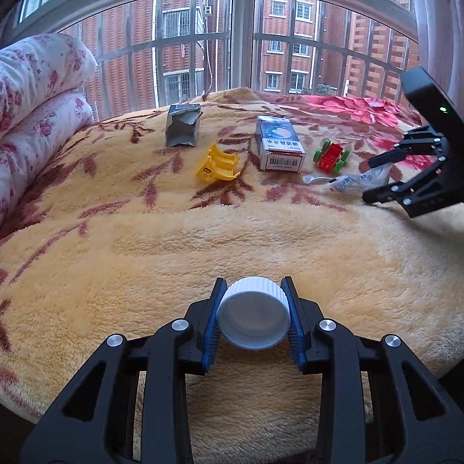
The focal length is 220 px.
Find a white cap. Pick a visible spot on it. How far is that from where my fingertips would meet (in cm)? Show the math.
Where the fingertips would meet: at (255, 289), depth ≈ 13.1 cm
White cap: at (254, 319), depth ≈ 9.0 cm
Ahead = object depth - fingertip depth = 9.0 - 13.1 = -4.1 cm
Right of the fingertips ≈ 0.0 cm
Down from the fingertips ≈ 0.3 cm
Distance = sqrt(ahead^2 + right^2 + down^2) = sqrt((-4.1)^2 + 0.0^2 + 0.3^2) = 4.1 cm
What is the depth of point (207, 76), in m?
0.585
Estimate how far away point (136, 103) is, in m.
0.589
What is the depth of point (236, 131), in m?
0.337
